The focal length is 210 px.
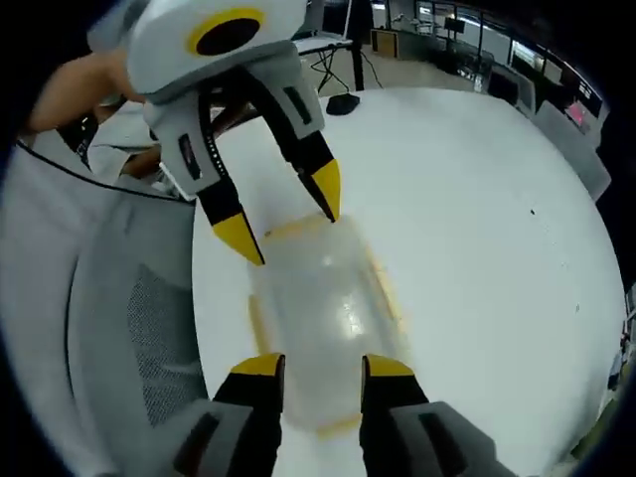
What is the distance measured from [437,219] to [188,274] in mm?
387

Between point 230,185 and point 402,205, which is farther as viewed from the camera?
point 402,205

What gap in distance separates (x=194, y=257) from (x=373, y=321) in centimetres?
27.1

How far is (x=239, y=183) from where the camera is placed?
33.9cm

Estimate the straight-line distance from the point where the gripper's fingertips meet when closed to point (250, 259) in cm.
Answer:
7.7

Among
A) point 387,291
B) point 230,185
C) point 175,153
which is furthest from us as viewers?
point 387,291

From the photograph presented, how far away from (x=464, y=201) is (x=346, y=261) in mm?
209

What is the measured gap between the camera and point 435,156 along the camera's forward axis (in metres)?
0.30

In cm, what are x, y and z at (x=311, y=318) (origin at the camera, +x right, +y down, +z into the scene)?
(-0.8, 7.4, 22.4)

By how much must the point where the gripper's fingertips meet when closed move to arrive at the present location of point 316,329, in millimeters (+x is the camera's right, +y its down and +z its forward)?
(-13, 29, 91)

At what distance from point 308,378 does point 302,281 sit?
112 millimetres

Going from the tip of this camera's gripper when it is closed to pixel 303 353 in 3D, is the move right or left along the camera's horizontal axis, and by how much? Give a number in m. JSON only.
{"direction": "left", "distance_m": 0.027}

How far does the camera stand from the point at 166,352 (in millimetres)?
206

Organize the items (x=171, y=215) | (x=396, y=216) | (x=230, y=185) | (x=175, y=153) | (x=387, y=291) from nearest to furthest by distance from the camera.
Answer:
(x=175, y=153) → (x=230, y=185) → (x=387, y=291) → (x=396, y=216) → (x=171, y=215)

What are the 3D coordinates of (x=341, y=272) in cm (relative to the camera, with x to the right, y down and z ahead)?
(2.7, 2.4, 24.2)

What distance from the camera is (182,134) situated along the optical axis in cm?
8.1

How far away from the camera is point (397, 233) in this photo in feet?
0.83

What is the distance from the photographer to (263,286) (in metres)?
0.25

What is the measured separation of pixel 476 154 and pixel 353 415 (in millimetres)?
477

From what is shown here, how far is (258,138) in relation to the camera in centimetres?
39.6

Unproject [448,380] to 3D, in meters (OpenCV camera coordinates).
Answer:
(0.144, 0.142, 0.166)

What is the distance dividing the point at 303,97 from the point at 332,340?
8.60 inches

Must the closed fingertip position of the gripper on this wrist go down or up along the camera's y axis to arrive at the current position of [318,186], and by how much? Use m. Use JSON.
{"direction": "up", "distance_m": 0.099}

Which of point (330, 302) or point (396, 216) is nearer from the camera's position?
point (330, 302)

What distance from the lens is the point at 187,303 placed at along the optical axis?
0.27 metres

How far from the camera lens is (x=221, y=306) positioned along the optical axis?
0.809 feet

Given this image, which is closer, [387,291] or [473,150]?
[387,291]
